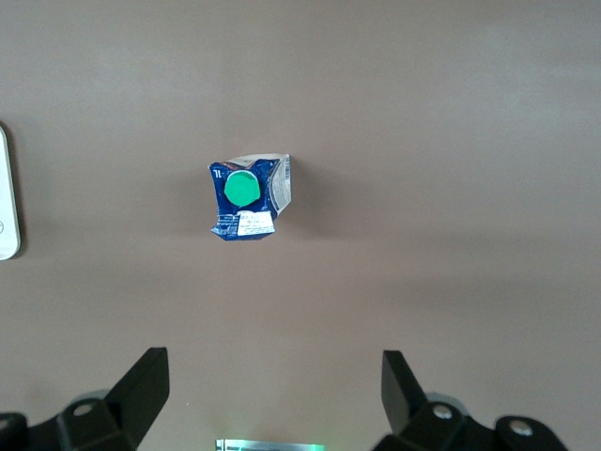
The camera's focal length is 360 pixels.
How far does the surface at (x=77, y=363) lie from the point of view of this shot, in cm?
The camera is 62.4 centimetres from the surface at (x=77, y=363).
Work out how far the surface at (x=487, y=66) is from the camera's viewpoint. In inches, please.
Somewhere near 19.5 inches.
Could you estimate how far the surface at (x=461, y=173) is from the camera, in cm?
The depth is 52.9 centimetres.
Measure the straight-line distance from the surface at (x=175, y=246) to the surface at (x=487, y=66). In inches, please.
About 20.7 inches, straight-line.
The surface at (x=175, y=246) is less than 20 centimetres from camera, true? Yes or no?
no
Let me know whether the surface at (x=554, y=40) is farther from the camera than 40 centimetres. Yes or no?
yes
